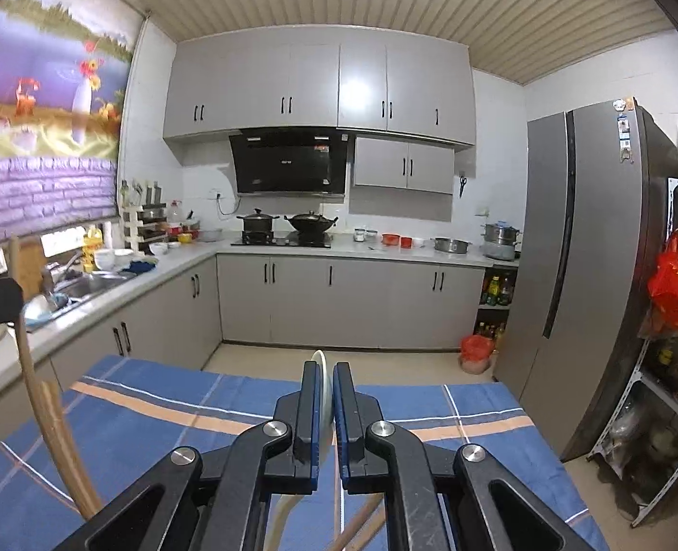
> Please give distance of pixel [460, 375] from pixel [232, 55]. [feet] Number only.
9.6
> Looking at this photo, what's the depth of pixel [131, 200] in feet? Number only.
5.2
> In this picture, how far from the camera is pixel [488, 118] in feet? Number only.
7.4
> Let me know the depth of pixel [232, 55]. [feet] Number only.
5.7
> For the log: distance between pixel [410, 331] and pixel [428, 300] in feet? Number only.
0.9
